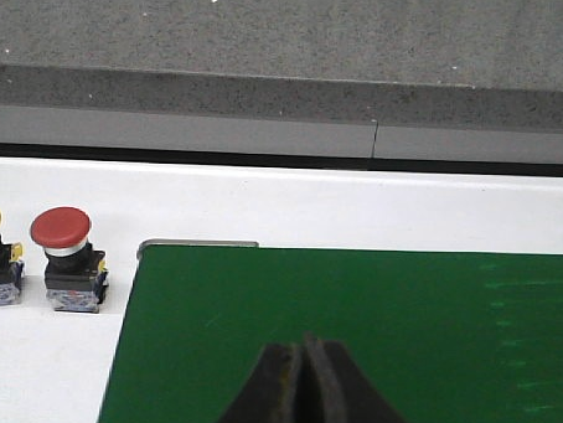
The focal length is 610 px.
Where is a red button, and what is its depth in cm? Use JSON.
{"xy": [58, 227], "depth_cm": 40.6}
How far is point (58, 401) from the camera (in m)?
0.396
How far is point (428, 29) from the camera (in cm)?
60.1
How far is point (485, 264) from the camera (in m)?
0.403
